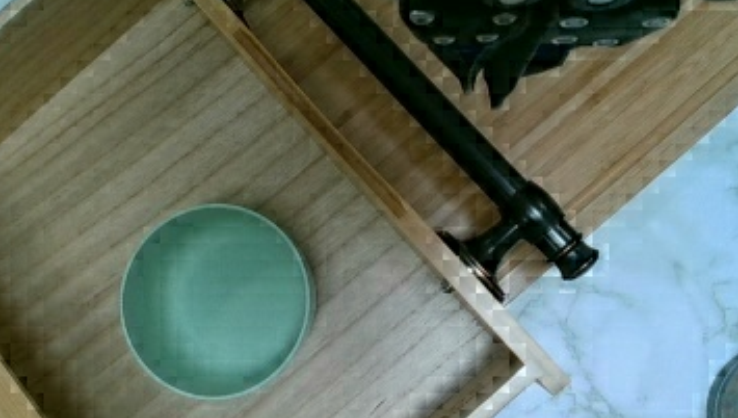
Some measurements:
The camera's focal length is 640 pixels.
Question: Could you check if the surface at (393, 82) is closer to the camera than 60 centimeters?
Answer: Yes

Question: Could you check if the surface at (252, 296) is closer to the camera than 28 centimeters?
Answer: No

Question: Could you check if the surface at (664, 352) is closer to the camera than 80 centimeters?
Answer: Yes

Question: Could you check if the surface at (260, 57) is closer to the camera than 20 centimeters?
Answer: No

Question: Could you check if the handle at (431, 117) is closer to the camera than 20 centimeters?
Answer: No

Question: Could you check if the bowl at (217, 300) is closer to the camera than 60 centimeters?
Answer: Yes

